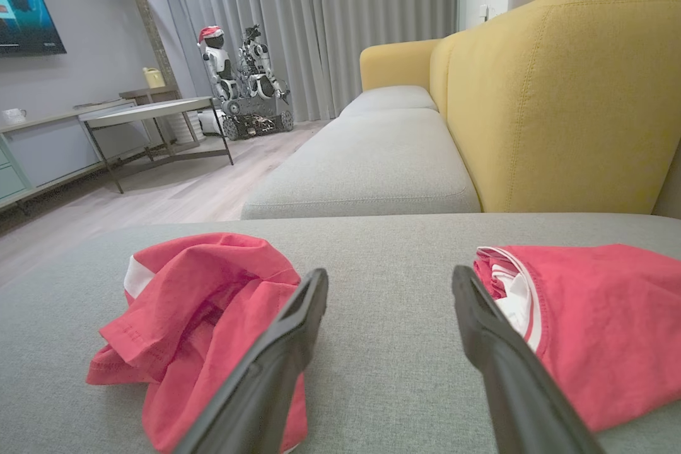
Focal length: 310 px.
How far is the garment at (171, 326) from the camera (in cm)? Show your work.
True size ≈ 14.3 cm
Endpoints: (129, 382), (243, 235)
Apparent size = sqrt((243 - 129)^2 + (382 - 235)^2) = 186 px
Depth = focal length * true size / apparent size = 310 * 14.3 / 186 = 23.8 cm
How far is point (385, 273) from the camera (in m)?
0.354
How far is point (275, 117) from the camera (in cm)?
323.9
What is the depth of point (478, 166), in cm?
73.7
